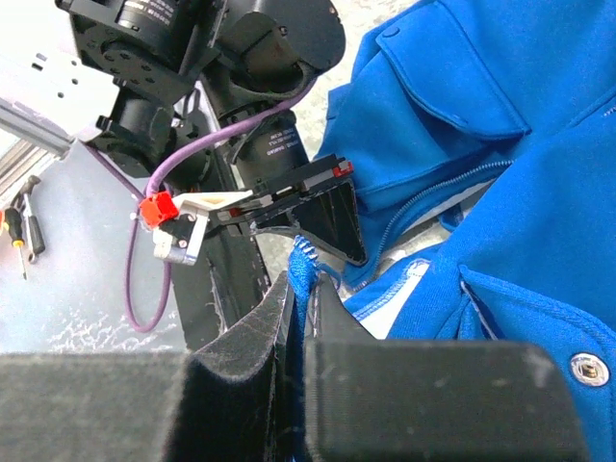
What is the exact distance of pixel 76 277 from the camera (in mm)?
606

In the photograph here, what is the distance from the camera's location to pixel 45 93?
14.77 inches

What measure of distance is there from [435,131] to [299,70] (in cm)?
12.6

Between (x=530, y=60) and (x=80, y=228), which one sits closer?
(x=530, y=60)

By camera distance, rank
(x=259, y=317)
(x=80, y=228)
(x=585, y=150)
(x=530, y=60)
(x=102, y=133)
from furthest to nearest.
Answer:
(x=80, y=228), (x=102, y=133), (x=530, y=60), (x=585, y=150), (x=259, y=317)

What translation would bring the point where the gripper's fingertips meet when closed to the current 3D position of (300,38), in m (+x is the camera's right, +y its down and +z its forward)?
(-0.005, -0.134, 0.102)

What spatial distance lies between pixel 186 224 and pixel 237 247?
18.2 centimetres

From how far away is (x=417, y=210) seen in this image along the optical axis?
346 mm

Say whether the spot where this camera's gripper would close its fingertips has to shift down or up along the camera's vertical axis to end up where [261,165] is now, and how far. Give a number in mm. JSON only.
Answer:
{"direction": "up", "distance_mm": 68}

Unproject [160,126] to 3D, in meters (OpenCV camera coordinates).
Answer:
(-0.154, -0.109, 0.442)

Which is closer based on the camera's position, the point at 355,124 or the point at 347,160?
the point at 347,160

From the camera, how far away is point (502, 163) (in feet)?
0.99

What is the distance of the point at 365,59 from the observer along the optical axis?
1.287 feet

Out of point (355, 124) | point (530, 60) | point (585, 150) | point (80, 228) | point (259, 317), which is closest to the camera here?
point (259, 317)

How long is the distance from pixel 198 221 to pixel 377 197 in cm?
14.7

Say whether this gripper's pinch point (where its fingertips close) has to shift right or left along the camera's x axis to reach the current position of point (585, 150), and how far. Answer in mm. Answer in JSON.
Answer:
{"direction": "right", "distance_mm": 168}

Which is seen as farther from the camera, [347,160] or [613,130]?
[347,160]

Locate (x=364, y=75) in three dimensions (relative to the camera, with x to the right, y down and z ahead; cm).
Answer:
(5.1, -14.0, 37.3)

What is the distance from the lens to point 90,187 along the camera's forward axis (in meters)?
0.67

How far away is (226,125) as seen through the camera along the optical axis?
12.56 inches

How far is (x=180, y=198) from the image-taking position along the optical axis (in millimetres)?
290

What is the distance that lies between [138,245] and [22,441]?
0.57 metres

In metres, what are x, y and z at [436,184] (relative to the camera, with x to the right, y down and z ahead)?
(0.104, -0.038, 0.332)

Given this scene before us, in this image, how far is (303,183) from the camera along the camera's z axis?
0.32 meters

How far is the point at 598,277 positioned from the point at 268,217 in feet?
0.71

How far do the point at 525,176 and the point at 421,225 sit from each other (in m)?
0.14

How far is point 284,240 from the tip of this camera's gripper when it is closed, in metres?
0.30
